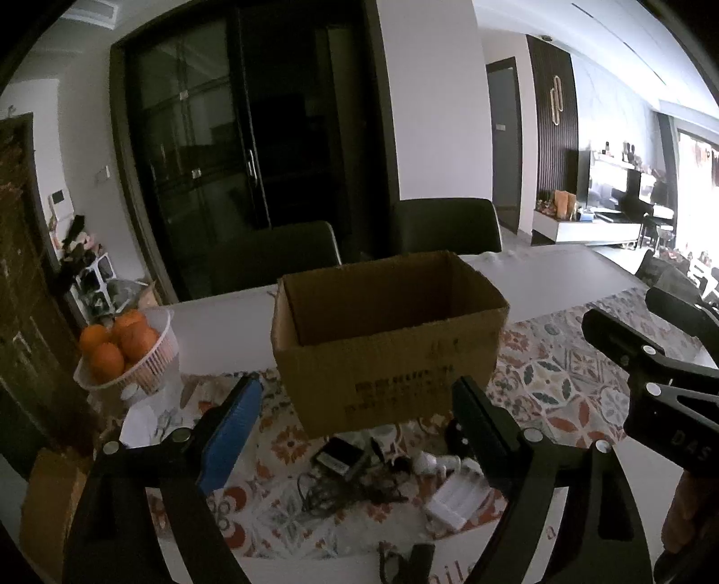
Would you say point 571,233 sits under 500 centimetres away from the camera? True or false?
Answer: true
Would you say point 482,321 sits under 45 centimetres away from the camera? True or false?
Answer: true
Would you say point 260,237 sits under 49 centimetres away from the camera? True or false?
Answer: false
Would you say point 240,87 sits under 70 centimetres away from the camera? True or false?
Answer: false
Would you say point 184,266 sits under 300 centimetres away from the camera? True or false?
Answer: true
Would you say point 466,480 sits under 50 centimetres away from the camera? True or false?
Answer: true
